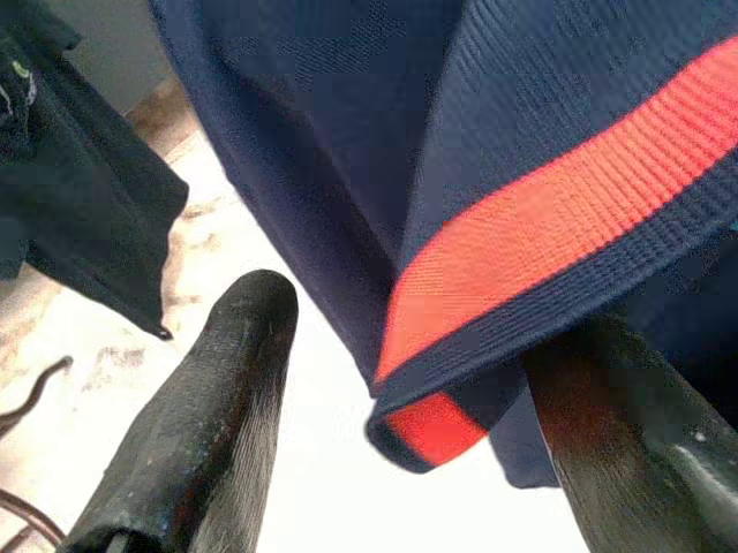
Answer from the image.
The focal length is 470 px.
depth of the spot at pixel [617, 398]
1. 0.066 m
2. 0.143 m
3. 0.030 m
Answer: 1.
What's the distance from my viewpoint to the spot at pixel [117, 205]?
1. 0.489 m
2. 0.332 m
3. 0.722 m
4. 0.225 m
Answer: 3.
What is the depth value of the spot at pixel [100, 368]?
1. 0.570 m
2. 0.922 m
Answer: 2.
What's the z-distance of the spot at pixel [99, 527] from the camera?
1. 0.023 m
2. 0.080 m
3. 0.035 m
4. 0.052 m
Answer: 4.
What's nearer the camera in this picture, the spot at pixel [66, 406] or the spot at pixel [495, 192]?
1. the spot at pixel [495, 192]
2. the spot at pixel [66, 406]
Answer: 1.
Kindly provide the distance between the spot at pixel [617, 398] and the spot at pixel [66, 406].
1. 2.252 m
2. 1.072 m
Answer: 2.
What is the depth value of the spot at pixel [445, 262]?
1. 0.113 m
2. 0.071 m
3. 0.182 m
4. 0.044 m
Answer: 2.
